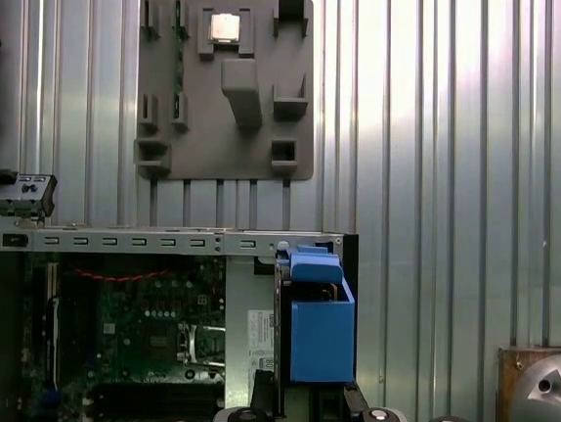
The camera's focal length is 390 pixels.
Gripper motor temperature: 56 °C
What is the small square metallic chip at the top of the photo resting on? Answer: On the grey moulded fixture
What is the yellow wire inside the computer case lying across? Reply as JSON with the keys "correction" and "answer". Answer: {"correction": "The wire is red, not yellow.", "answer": "It lies across the top part of the green circuit board."}
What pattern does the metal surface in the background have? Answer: It has long, straight parallel grooves running up and down the picture.
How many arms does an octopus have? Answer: Eight arms
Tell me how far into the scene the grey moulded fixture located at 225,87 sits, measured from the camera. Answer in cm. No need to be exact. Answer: 32cm.
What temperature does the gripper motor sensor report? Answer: 56 °C
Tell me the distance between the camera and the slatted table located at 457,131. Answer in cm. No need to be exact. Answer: 47cm.
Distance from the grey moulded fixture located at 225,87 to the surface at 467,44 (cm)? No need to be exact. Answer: 33cm.
